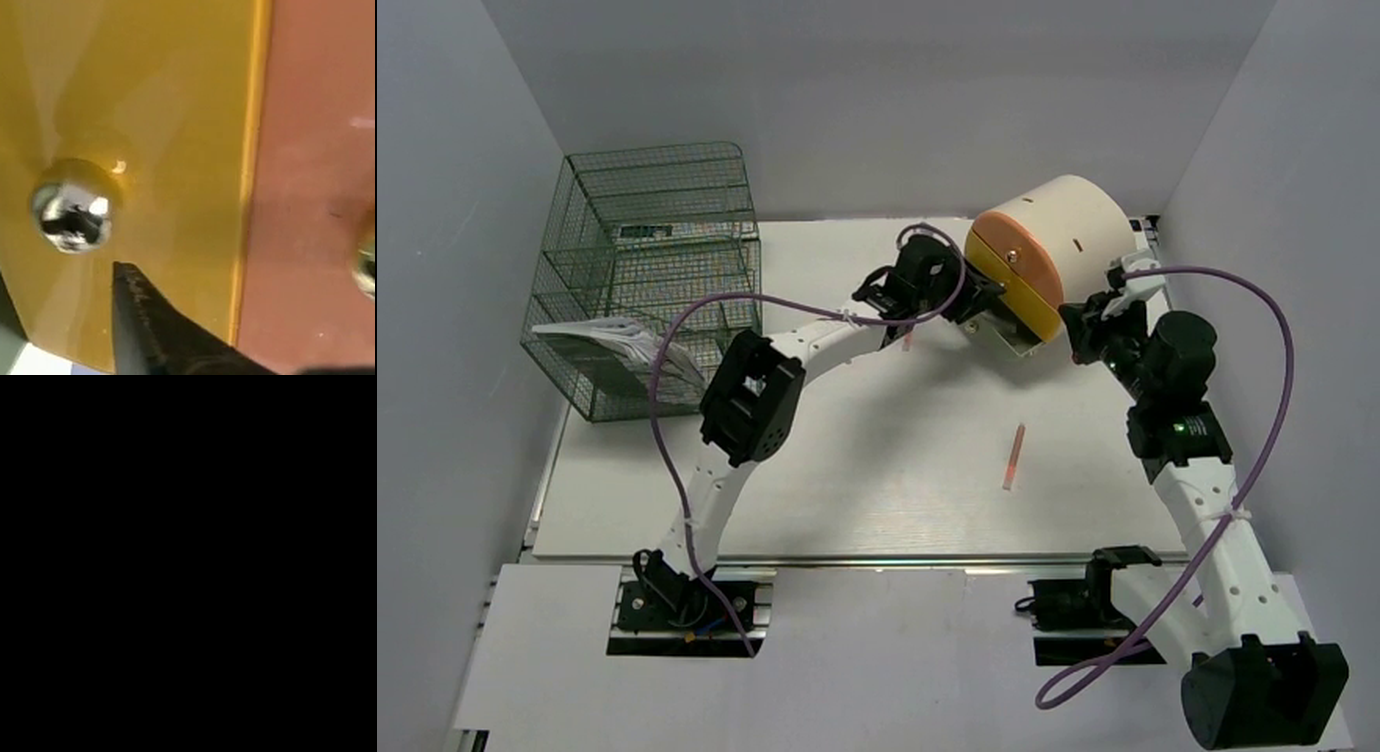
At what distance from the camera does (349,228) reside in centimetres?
14.7

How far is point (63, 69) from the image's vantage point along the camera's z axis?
13.0 cm

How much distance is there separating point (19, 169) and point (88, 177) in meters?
0.03

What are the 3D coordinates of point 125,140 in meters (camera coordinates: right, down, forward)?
(-0.015, -0.011, 0.141)

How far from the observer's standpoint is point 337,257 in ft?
0.51

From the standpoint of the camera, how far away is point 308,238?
152 millimetres

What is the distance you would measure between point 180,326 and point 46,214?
2.06 inches

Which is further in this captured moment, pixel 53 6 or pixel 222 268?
pixel 222 268

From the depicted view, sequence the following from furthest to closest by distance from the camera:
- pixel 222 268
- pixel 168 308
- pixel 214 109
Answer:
pixel 222 268 > pixel 214 109 > pixel 168 308

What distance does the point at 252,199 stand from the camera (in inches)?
5.76

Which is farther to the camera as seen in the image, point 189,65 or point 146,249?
point 146,249

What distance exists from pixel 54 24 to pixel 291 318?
0.349ft

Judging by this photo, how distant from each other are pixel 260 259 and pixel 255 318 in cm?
2.8

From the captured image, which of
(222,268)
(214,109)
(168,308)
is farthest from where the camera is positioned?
(222,268)

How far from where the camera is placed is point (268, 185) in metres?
0.14

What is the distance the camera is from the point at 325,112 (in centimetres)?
12.6

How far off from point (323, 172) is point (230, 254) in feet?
0.12

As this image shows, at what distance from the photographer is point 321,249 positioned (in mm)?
154

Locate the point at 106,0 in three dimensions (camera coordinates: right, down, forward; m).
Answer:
(-0.016, -0.036, 0.116)

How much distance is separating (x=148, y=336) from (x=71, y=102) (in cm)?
5.9

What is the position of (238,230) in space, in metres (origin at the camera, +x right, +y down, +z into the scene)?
(0.012, 0.010, 0.154)

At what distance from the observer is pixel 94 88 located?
0.13 m
